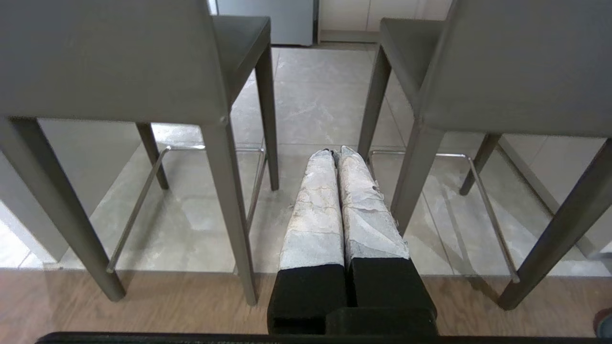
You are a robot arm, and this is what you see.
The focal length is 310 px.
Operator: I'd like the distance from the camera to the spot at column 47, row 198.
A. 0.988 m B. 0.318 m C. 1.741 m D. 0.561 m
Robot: D
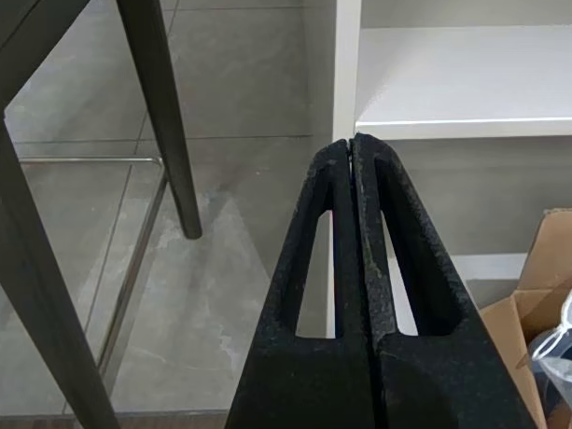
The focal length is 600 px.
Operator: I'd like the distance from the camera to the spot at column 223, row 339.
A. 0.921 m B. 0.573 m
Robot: A
